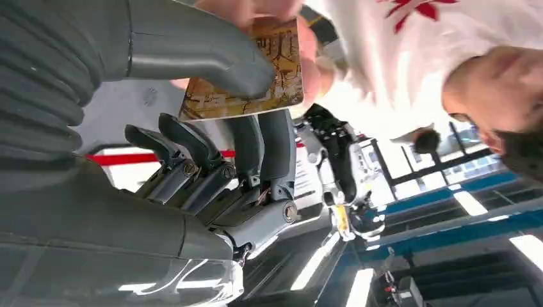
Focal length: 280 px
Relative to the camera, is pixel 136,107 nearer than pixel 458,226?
yes
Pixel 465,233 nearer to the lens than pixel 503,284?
no
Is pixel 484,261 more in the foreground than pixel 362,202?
no
